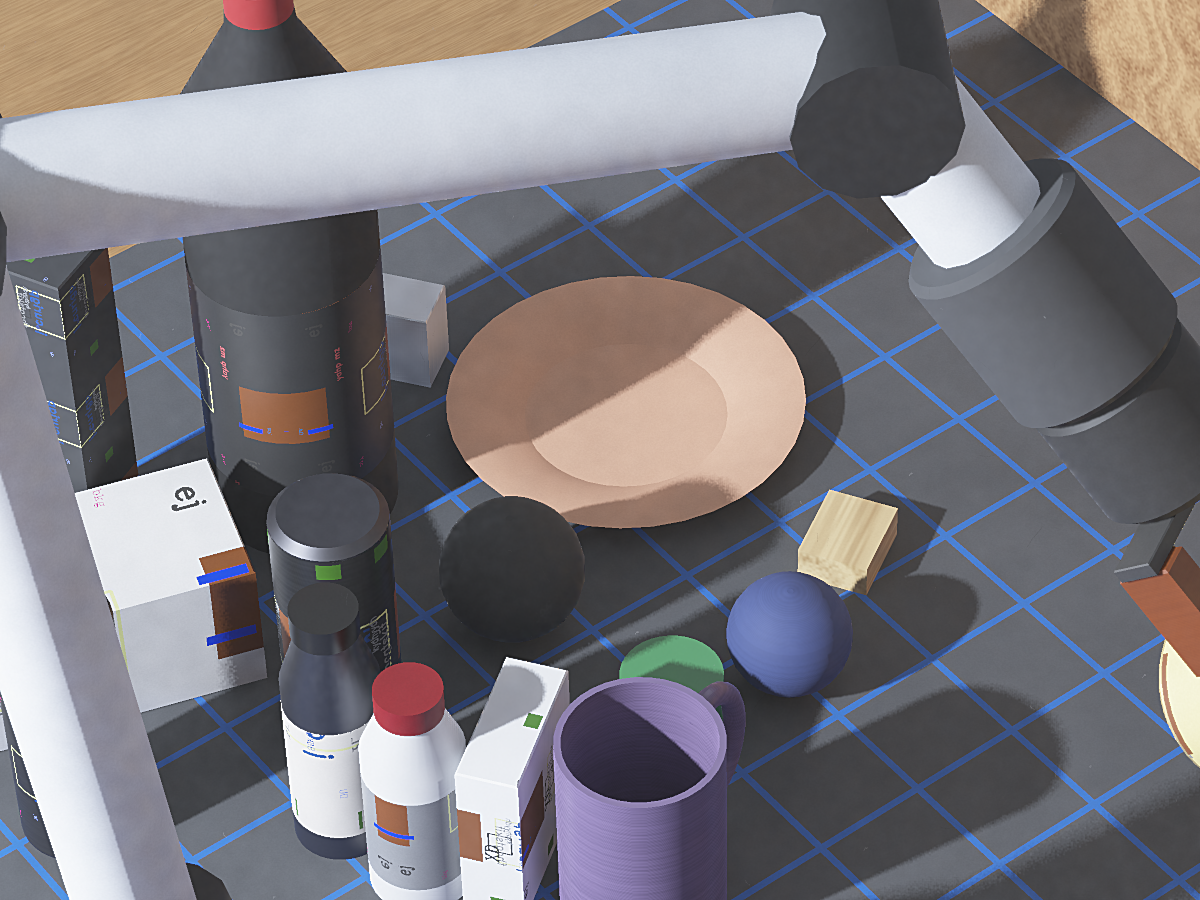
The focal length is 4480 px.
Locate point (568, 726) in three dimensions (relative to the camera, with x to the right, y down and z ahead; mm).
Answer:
(-13, 116, 1879)

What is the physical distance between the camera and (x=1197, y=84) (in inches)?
88.04

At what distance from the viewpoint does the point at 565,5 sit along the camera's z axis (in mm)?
3385

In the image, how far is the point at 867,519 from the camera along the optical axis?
2.076 meters

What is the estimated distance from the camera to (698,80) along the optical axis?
1453mm

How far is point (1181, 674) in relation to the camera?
161.7 cm

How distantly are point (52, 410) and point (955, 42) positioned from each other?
1.919 ft

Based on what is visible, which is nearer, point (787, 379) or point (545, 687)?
point (545, 687)

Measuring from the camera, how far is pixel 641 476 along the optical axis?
2118 millimetres

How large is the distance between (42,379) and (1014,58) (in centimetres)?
60.4

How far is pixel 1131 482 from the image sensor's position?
1.536m

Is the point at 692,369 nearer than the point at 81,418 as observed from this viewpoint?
No

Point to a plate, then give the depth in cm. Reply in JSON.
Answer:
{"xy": [626, 401], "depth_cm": 215.4}

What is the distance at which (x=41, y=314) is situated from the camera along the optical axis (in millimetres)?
1958

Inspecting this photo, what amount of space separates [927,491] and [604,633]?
17.6 centimetres

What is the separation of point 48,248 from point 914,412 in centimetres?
82.1

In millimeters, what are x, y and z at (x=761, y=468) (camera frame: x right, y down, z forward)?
(76, 9, 2107)

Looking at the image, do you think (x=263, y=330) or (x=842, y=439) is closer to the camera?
(x=263, y=330)
